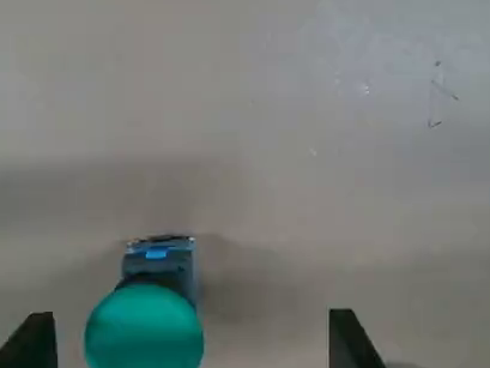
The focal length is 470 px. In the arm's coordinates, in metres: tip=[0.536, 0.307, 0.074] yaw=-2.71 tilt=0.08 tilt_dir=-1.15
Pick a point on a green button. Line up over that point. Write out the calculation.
Green button: pixel (144, 333)
Spot straight below the gripper: (196, 313)
Gap right in the picture: about -0.016 m
Gap up in the picture: about -0.005 m
Picture right, in the arm's axes = (cos(yaw), sin(yaw)) = (cos(-2.71), sin(-2.71)) = (-0.908, -0.418)
Picture up, in the arm's axes = (-sin(yaw), cos(yaw)) = (0.418, -0.908)
Move = gap right * picture right + gap up * picture up = -0.016 * (-0.908, -0.418) + (-0.005) * (0.418, -0.908) = (0.012, 0.011) m
New position = tip + move = (0.536, 0.307) + (0.012, 0.011) = (0.548, 0.318) m
Length of the move = sqrt(0.012^2 + 0.011^2) = 0.016 m
Lined up before moving (within 0.02 m)? 0.016 < 0.02, so yes
